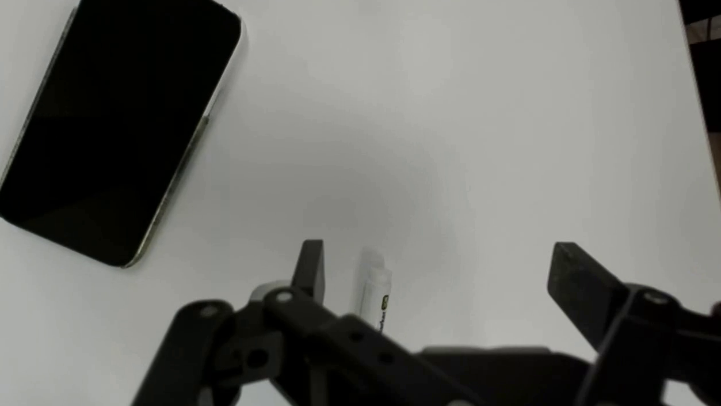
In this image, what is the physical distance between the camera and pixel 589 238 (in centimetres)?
26.4

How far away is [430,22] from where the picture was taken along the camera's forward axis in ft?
0.748

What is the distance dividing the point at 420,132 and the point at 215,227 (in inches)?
5.00

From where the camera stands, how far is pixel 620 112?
25.0cm

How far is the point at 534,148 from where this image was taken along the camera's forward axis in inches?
9.78

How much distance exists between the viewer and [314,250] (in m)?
0.146

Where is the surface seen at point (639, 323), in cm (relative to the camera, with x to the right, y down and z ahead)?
(6.4, 2.8, 9.7)

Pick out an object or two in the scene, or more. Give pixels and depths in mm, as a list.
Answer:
- white table [508,141]: 246 mm
- marker [376,299]: 247 mm

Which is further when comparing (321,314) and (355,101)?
(355,101)

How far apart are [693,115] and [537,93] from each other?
10.0 cm

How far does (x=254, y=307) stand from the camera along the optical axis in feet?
0.389

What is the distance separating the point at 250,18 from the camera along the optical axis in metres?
0.217

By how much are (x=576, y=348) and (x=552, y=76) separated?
0.576 ft

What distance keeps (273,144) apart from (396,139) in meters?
0.068

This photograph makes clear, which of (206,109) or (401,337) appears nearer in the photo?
(206,109)

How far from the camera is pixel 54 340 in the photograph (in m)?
0.237

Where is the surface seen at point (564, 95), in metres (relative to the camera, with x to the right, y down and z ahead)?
(0.118, -0.062, 0.244)

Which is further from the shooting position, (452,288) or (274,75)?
(452,288)
